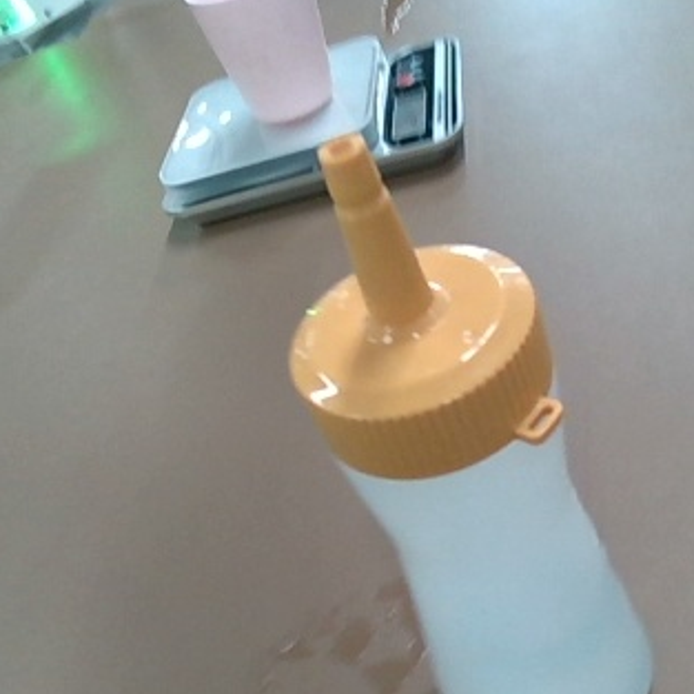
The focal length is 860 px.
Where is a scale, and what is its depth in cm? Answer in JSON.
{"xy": [229, 165], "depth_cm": 53.9}
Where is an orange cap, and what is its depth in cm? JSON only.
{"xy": [422, 362], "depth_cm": 16.3}
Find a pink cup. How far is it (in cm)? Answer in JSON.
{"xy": [253, 7], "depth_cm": 48.6}
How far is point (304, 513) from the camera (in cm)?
37.0
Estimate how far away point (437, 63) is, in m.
0.590
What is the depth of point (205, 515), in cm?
38.7
